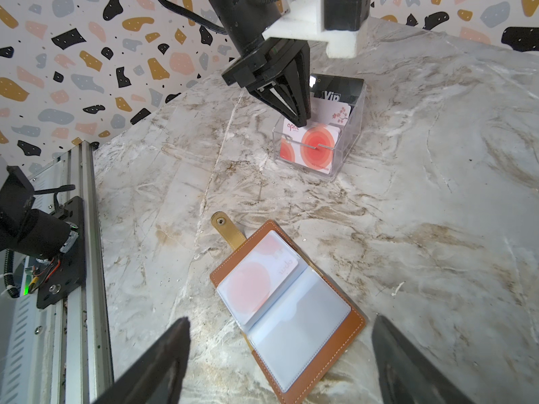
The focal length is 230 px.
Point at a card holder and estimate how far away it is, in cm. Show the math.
Location: (305, 324)
Opposite edges: (226, 258), (330, 366)
Span in pixels = √((330 - 226)² + (366 - 258)²) = 150 px
Actual span ≈ 15.9 cm
Depth = focal length × actual span / span in pixels = 230 × 15.9 / 150 = 24.4 cm
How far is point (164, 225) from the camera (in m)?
0.358
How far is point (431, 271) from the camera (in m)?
0.228
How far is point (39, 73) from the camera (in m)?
0.483
